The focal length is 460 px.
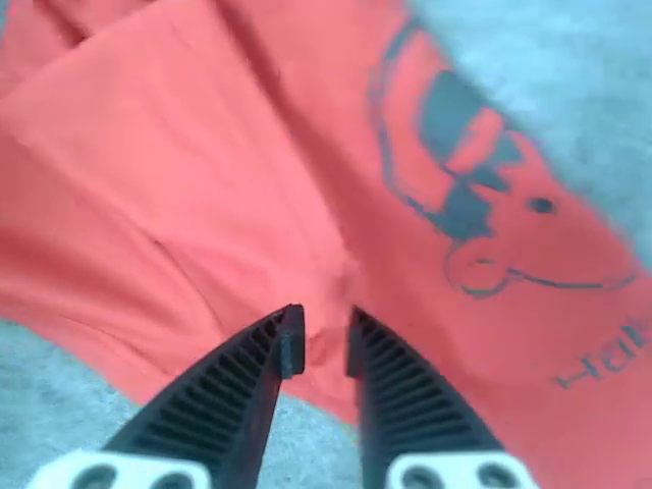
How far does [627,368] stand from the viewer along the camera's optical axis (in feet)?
0.621

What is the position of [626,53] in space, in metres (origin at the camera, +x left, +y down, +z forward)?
(-0.103, -0.068, 0.163)

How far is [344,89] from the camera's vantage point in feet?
0.517

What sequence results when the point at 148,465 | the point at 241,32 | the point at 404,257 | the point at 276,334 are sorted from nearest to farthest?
the point at 148,465
the point at 276,334
the point at 241,32
the point at 404,257

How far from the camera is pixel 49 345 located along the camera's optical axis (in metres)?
0.190

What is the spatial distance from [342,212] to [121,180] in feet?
0.252

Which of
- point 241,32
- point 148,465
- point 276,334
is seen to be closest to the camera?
point 148,465

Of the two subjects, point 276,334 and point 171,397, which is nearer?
point 171,397

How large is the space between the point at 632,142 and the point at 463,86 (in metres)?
0.069

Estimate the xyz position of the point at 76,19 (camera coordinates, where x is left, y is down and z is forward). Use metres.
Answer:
(0.085, -0.074, 0.150)

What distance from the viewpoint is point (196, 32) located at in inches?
5.70

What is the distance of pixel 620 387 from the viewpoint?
0.626 feet

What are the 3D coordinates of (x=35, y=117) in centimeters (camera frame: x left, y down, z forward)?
(10.3, -4.4, 15.8)

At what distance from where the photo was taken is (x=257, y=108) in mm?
153

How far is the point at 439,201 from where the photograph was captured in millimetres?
175

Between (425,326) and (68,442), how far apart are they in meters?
0.168

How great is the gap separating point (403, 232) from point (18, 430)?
19.1cm

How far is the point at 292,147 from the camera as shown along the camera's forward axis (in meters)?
0.157

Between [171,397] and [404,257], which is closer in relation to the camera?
[171,397]

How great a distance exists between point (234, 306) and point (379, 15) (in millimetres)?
114

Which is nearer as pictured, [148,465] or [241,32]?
[148,465]

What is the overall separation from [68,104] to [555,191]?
0.580ft

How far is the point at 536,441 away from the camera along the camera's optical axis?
0.197m
